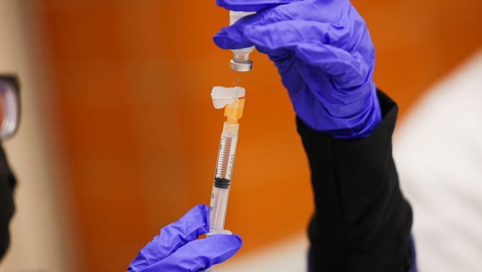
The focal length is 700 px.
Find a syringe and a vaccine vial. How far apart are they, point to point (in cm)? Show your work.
Syringe: at (225, 154), depth: about 46.1 cm
Vaccine vial: at (240, 53), depth: about 42.4 cm
Gap in the image plane: about 6.3 cm
Depth gap = 46.1 - 42.4 = 3.7 cm
Straight-line distance = sqrt(gap in the image plane^2 + depth gap^2) = sqrt(6.3^2 + 3.7^2) = 7.3 cm
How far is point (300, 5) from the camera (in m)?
0.42
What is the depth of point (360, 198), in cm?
47.9
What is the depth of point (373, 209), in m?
0.48
